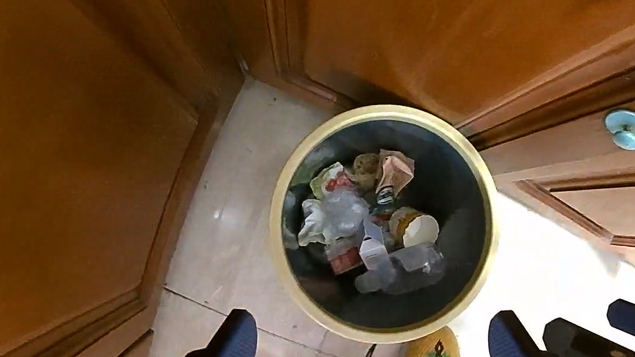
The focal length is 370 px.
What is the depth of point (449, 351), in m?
0.587
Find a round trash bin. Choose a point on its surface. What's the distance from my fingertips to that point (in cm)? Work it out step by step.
Where the fingertips would meet: pixel (367, 315), depth ~ 13.1 cm
Round trash bin: pixel (479, 176), depth ~ 37.1 cm
Ahead = object depth - fingertip depth = 37.1 - 13.1 = 24.0 cm
Right of the fingertips ~ 11.9 cm
Down from the fingertips ~ -8.2 cm
Distance = sqrt(ahead**2 + right**2 + down**2) = sqrt(24.0**2 + 11.9**2 + (-8.2)**2) = 28.0 cm
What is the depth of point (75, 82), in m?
0.153
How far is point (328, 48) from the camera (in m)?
0.324
